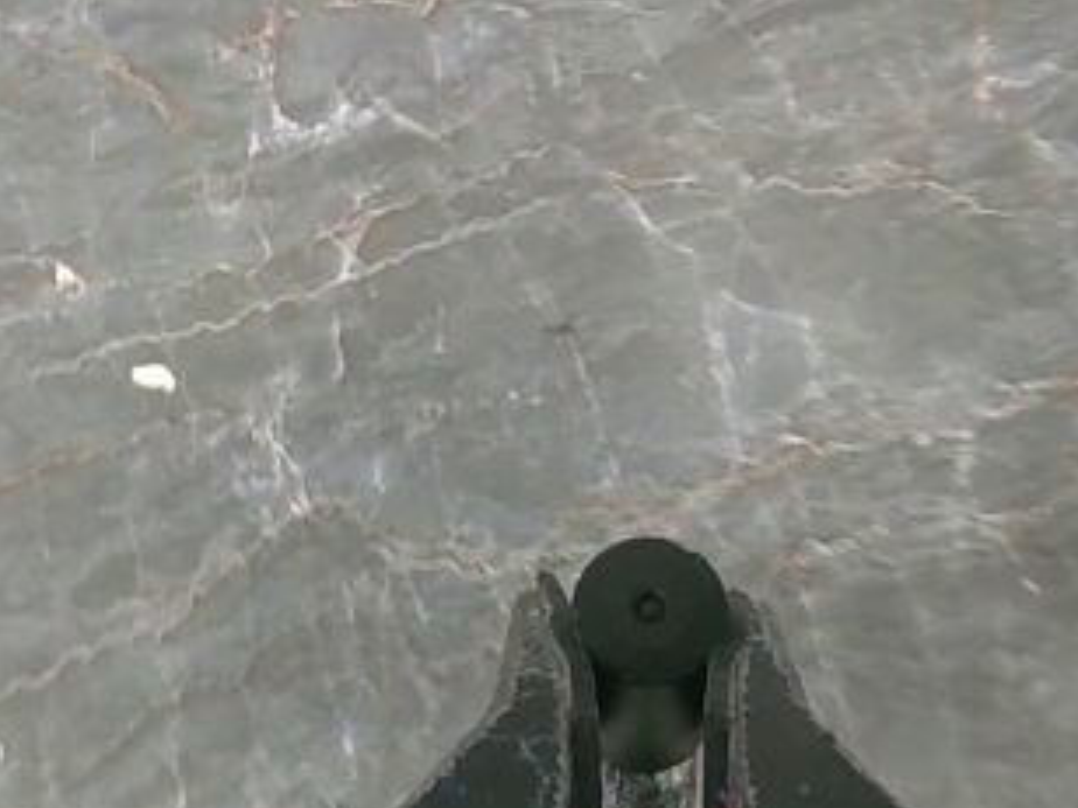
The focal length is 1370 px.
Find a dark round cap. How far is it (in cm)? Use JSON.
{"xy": [649, 596], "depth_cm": 12.9}
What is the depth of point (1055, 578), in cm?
22.9
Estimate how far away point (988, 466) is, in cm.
23.5
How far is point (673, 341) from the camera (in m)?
0.243
